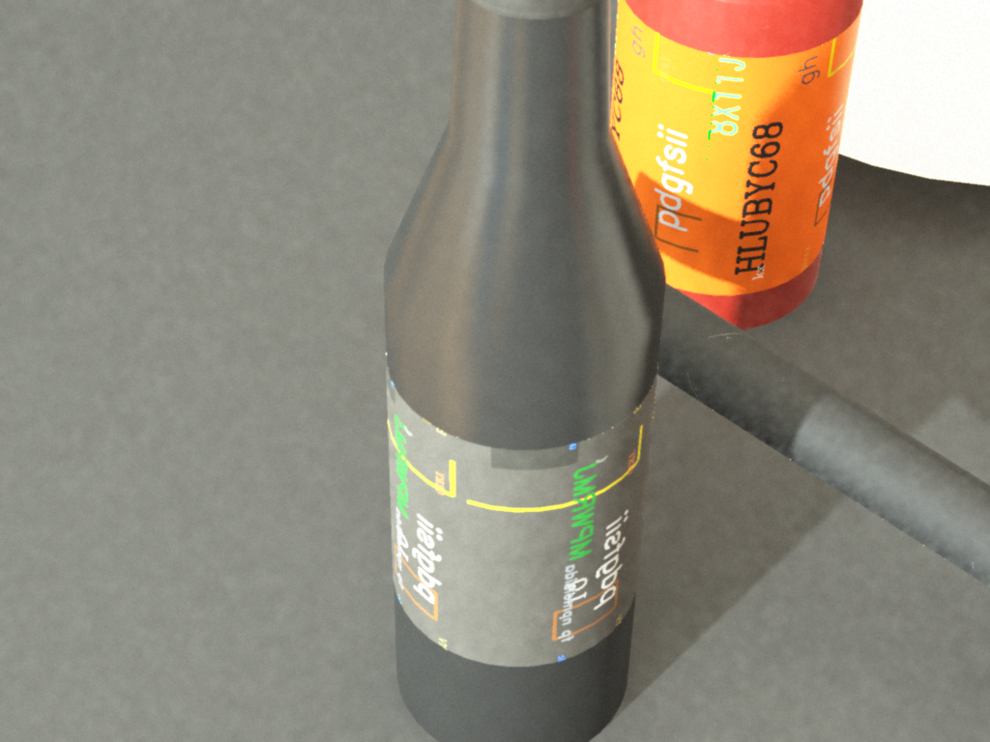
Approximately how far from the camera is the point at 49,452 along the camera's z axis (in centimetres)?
59.4

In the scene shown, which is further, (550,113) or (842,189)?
(842,189)

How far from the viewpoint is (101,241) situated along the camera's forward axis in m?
0.658

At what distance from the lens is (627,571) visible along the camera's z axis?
492 millimetres

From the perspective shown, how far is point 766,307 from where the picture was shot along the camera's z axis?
630mm

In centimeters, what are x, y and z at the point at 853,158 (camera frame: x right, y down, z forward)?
(11.8, -7.0, 69.1)

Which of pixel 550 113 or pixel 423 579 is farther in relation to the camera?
pixel 423 579

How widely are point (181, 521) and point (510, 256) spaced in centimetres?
19.7

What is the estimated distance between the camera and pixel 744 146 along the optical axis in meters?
0.582

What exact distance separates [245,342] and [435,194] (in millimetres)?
217

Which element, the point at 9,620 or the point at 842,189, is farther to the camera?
the point at 842,189

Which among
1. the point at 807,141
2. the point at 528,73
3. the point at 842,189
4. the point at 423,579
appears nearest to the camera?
the point at 528,73

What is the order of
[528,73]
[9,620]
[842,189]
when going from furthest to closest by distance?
1. [842,189]
2. [9,620]
3. [528,73]

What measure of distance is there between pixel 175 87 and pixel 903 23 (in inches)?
10.02

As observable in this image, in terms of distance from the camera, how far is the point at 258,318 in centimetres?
63.4

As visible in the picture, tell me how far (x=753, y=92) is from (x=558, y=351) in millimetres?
172

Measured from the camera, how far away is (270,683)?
21.21 inches

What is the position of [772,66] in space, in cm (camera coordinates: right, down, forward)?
(7.5, -8.2, 56.3)

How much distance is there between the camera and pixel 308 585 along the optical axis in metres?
0.562

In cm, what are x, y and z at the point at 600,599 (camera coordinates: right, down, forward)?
(2.5, 5.3, 48.7)

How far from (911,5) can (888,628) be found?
27.9 centimetres

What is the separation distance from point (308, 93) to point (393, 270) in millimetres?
287

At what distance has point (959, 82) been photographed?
714mm
